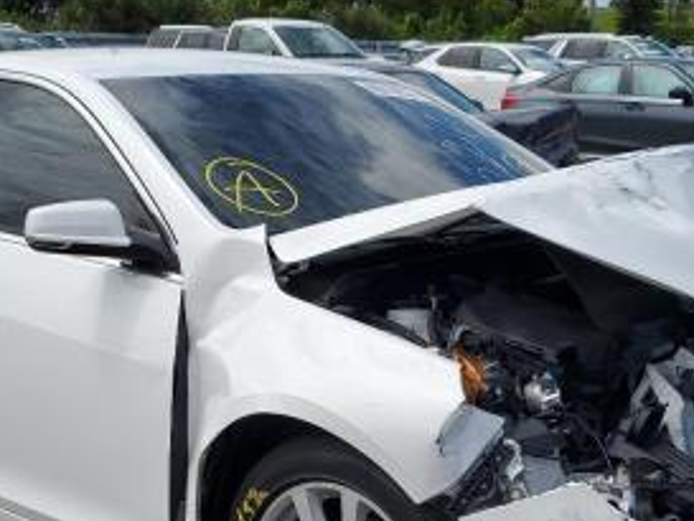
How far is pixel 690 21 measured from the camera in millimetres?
69796

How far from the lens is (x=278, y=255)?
11.2ft

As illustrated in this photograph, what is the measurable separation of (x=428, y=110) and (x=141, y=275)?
146 centimetres

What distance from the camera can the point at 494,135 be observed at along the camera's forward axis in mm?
4814

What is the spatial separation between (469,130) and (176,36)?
20.2m

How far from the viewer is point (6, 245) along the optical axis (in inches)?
156

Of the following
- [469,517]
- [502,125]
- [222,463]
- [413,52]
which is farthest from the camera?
[413,52]

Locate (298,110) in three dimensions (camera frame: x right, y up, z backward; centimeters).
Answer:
(-14, 44, -423)

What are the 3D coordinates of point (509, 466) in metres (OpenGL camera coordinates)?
(0.33, -0.42, -2.87)

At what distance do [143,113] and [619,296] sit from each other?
4.71 feet

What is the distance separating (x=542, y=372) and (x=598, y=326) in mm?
264

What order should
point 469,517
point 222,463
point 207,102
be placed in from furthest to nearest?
1. point 207,102
2. point 222,463
3. point 469,517

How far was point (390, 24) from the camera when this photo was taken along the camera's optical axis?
49581 millimetres

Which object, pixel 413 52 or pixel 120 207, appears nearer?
pixel 120 207

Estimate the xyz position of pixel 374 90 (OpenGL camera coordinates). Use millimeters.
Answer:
(90, 547, -4629)

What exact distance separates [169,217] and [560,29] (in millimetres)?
50664

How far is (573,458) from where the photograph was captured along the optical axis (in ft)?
9.85

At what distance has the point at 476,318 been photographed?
3.34 meters

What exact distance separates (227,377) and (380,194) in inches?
33.7

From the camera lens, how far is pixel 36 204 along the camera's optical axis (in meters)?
3.98

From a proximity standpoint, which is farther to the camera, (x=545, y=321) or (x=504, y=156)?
(x=504, y=156)

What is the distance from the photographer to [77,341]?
3.66 m

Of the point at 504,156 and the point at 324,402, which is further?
the point at 504,156
